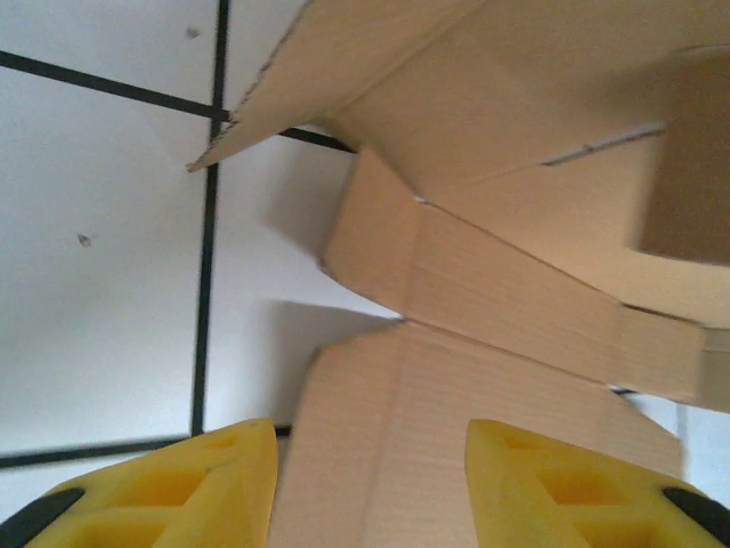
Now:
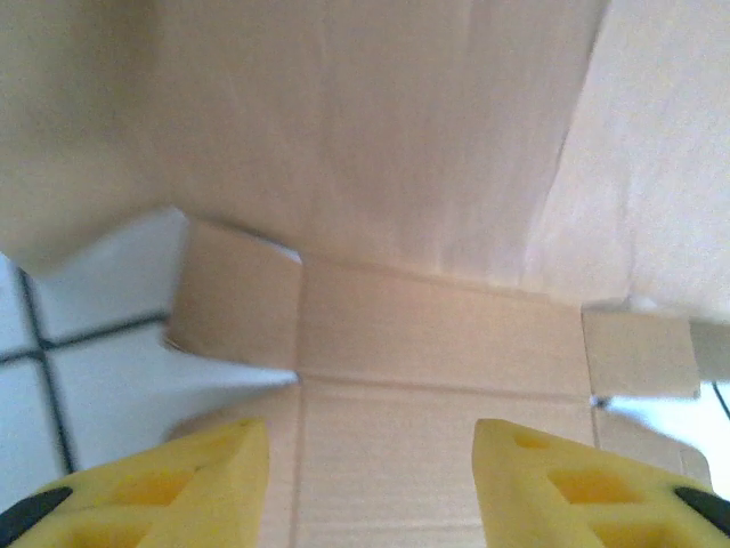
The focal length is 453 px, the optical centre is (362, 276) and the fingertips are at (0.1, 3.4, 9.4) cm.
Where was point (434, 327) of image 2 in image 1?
[510, 294]
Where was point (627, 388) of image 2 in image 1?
[638, 385]
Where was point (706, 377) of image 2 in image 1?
[700, 389]
